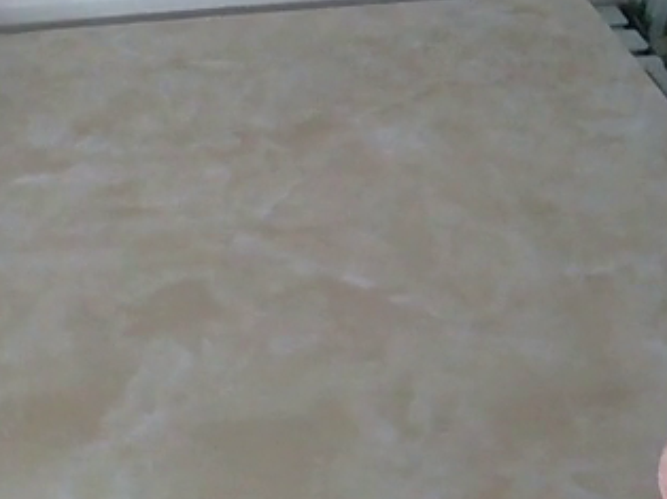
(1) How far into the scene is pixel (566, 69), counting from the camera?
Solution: 17.4 inches.
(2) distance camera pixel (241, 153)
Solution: 15.3 inches.
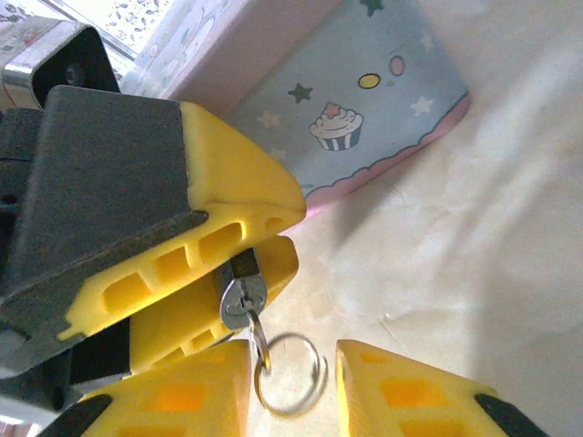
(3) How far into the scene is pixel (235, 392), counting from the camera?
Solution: 2.8 inches.
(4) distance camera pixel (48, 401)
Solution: 3.5 inches.
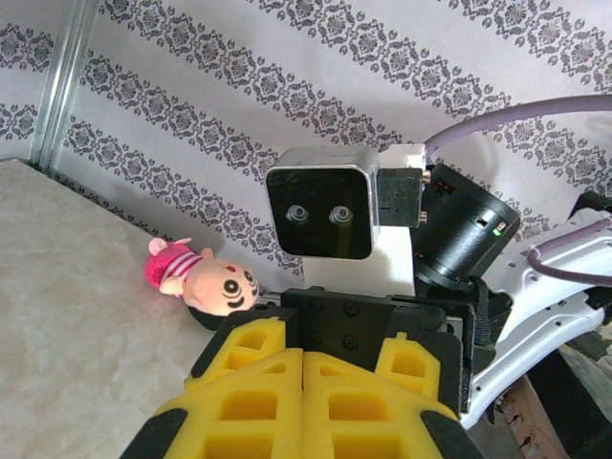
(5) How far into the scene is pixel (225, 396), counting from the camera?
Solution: 2.8 inches.
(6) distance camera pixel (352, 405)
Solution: 2.9 inches.
